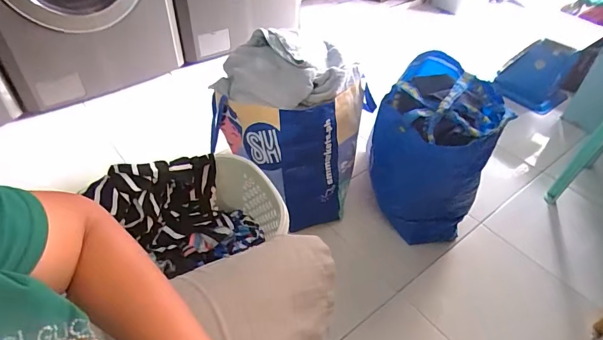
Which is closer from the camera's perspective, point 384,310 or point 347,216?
point 384,310

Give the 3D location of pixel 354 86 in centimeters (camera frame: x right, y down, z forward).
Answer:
(14.8, -23.5, 113.0)

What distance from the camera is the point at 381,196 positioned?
1.214m

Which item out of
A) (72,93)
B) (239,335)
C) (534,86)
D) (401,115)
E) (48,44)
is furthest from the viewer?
(534,86)

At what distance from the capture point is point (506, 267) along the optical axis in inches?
48.76

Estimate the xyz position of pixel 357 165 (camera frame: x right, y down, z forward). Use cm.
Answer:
(19.9, -1.7, 142.7)

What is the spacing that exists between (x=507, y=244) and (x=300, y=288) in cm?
97.8

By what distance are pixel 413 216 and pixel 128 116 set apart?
1.193m

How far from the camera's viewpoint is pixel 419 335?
102.6 centimetres

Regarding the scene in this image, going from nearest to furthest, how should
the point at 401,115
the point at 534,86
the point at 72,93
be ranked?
the point at 401,115 → the point at 72,93 → the point at 534,86

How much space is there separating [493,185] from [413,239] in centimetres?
41.0

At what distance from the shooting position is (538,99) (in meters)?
1.684

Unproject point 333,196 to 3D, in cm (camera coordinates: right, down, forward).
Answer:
(9.6, 7.9, 119.4)

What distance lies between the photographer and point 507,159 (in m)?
1.761

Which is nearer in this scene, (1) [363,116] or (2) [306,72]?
(2) [306,72]

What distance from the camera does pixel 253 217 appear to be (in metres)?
0.940

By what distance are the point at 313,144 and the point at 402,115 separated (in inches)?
9.55

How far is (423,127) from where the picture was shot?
0.999 meters

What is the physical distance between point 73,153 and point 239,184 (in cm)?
107.7

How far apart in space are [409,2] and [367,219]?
1.884m

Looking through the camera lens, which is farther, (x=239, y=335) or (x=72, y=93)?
(x=72, y=93)

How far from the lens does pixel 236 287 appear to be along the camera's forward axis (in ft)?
1.688

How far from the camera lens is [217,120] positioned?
1.152 meters
